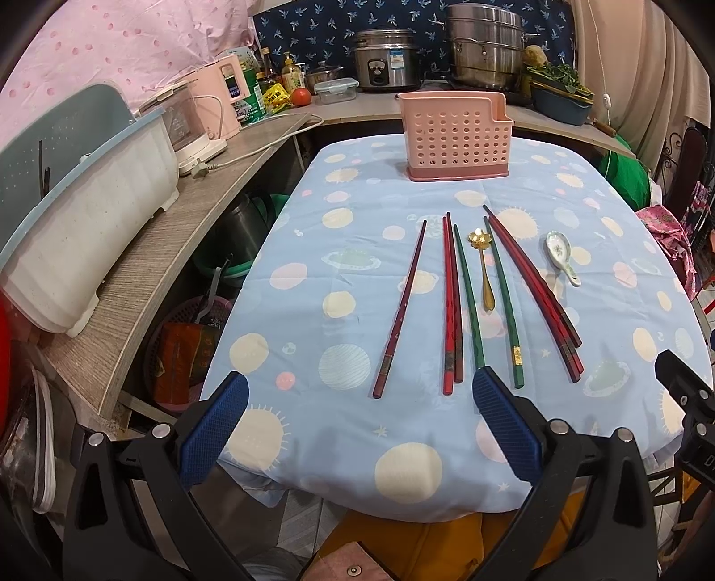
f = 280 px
Query: Need depth of the pink utensil holder at x=454, y=136 from the camera.
Options: 0.73 meters | 0.37 meters
Result: 0.37 meters
Query: Quick one: the tablecloth at x=349, y=224 nearer the lens than the spot at x=515, y=489?
Options: Yes | No
Result: No
Query: Determine whether the spot at x=225, y=338 is positioned at a distance of less than 0.2 meters from the camera.
Options: No | Yes
Result: No
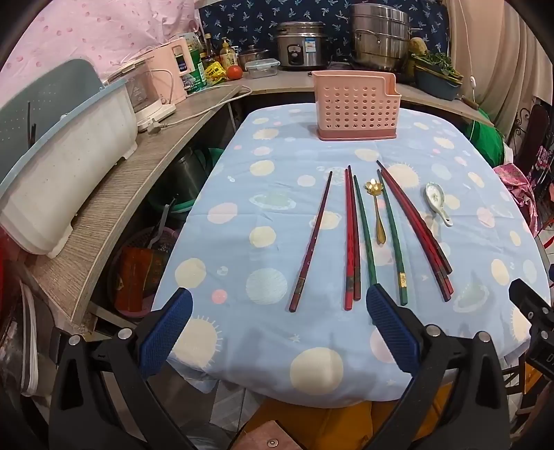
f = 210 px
Query: Need depth of the tomato at x=234, y=71 from the camera.
Options: 0.78 meters | 1.71 meters | 3.77 meters | 8.27 meters
Result: 0.78 meters
Query: Quick one: the wooden counter at x=145, y=166 nearer the lens than the rice cooker at x=302, y=45?
Options: Yes | No
Result: Yes
Query: Determine whether the spot at x=258, y=262 is positioned at a distance of less than 0.45 meters from the camera.
Options: Yes | No
Result: Yes
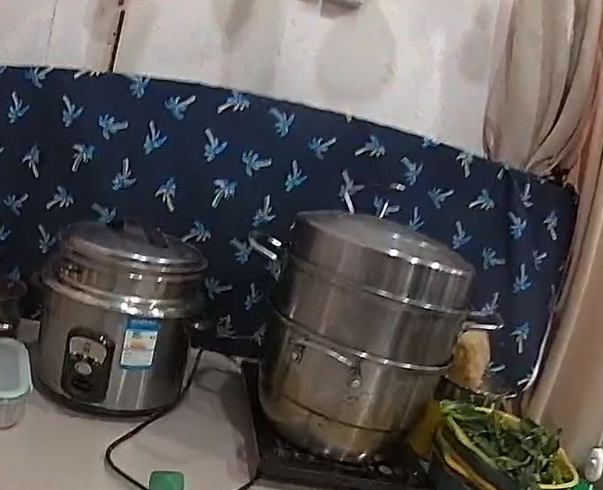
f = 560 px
Query: Need depth of the counter at x=20, y=477 from the camera.
Options: 0.14 meters | 0.56 meters | 0.28 meters | 0.07 meters
Result: 0.56 meters
Query: Quick one: the spot at x=45, y=51 nearer the lens than the spot at x=593, y=473?
Options: Yes | No
Result: No
Query: Determine whether the rice cooker at x=119, y=333 is positioned at a distance of less than 0.4 meters from the camera.
Options: Yes | No
Result: No
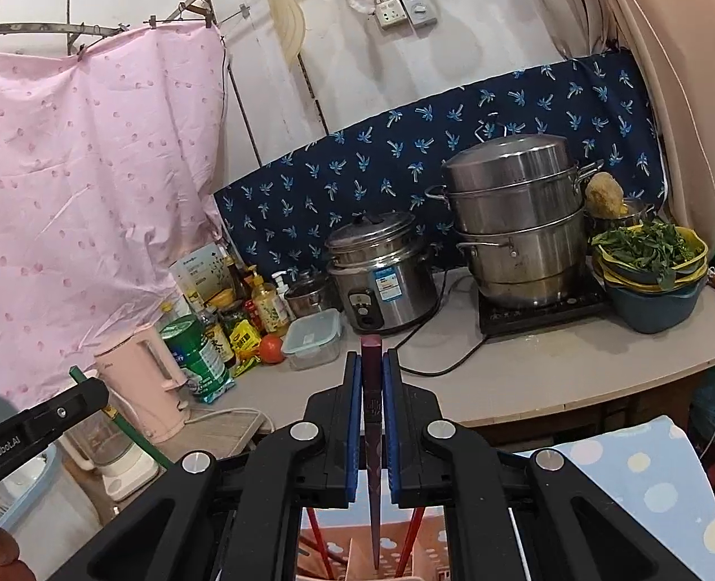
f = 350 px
Query: Need depth of the spot at x=307, y=366 from the camera.
Options: 1.65 meters | 0.84 meters
Result: 0.84 meters
Query: Quick one: the spot at x=519, y=430 nearer the lens than the spot at x=443, y=47?
Options: Yes | No
Result: Yes
Query: Determine whether the spot at x=348, y=336 is positioned at a distance of less than 2 meters from the camera.
Options: Yes | No
Result: Yes
